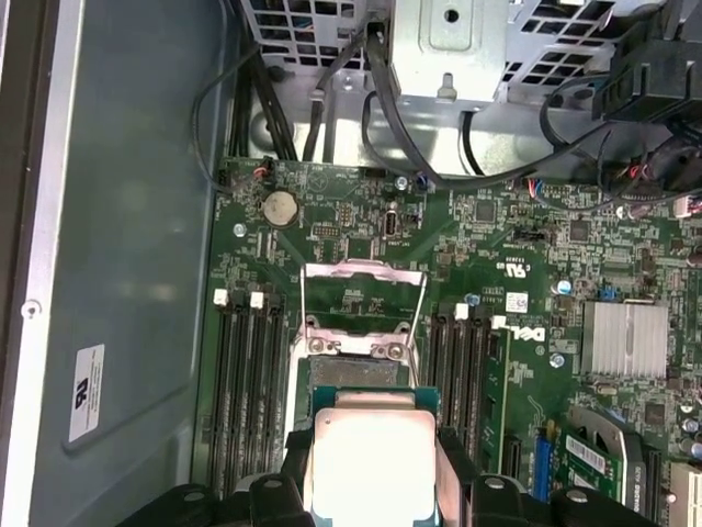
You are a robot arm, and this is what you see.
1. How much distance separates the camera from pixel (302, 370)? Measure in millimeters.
approx. 255 millimeters
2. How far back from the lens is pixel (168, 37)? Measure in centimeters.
approx. 18.6 centimeters
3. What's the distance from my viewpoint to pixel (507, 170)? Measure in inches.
approx. 10.9 inches
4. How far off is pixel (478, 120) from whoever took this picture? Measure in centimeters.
approx. 27.9 centimeters
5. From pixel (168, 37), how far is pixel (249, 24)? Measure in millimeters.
approx. 69 millimeters
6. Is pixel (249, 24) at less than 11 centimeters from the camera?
no
